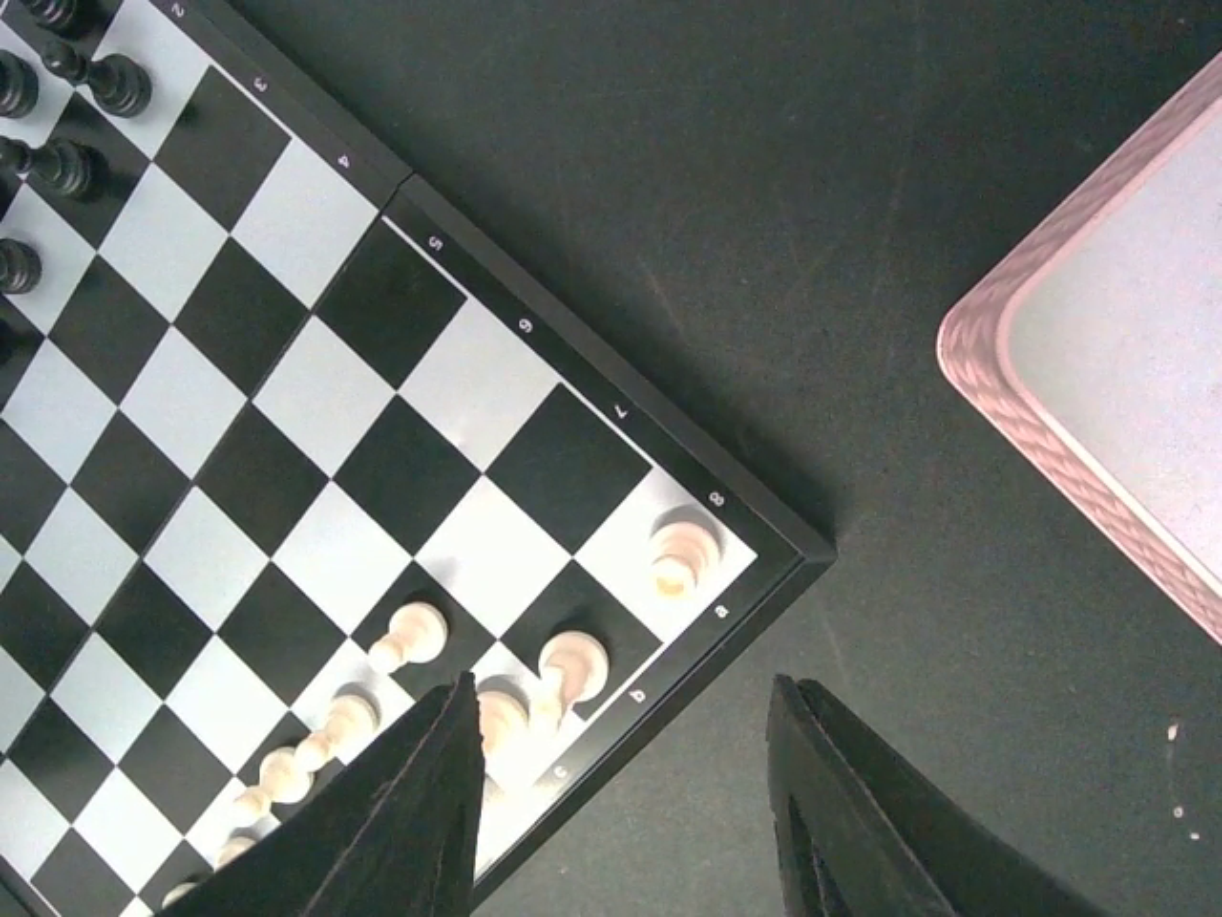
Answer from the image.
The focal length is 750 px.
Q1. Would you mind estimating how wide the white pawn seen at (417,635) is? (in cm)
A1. Somewhere near 2.1 cm.

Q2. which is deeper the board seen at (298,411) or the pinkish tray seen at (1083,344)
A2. I think the board.

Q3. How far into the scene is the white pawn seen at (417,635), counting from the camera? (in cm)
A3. I'd estimate 19.3 cm.

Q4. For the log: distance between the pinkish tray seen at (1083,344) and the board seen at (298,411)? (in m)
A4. Around 0.197 m, point to point.

